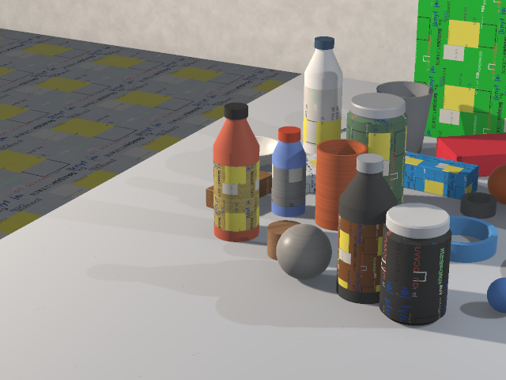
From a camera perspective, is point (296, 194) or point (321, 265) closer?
point (321, 265)

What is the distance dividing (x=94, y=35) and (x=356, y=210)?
144.98 inches

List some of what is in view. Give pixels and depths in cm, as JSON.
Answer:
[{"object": "jar", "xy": [415, 264], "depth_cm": 124.7}, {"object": "ball", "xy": [303, 252], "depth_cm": 134.8}]

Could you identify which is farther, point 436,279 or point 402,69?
point 402,69

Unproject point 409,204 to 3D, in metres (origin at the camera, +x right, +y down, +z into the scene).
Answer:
(0.176, 0.016, 1.291)

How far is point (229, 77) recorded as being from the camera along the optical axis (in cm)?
437.0

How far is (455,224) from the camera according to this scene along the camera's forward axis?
150.3cm

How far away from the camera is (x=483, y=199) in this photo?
1587mm

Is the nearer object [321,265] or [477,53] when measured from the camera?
[321,265]

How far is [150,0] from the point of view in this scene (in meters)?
4.63

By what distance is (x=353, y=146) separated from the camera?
1.54 metres

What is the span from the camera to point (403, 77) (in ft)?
13.84

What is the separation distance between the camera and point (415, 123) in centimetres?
175.6

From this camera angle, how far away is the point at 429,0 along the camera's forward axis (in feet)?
5.86

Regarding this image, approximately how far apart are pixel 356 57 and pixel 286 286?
2996 millimetres

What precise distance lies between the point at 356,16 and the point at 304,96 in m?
2.52

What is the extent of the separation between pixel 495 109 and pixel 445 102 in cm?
8.0

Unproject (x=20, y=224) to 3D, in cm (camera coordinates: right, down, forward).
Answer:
(-62.3, 9.2, 308.7)
